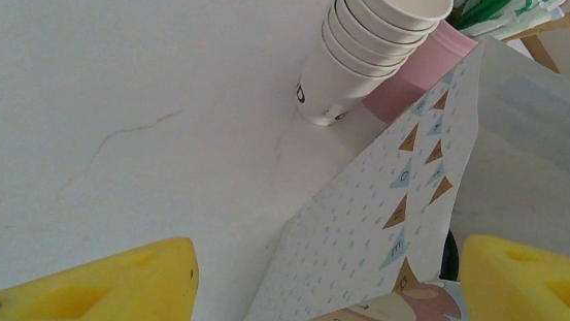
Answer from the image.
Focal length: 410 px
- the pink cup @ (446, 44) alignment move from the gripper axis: right 11.7 centimetres / down 4.5 centimetres
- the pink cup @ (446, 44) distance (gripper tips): 33.6 centimetres
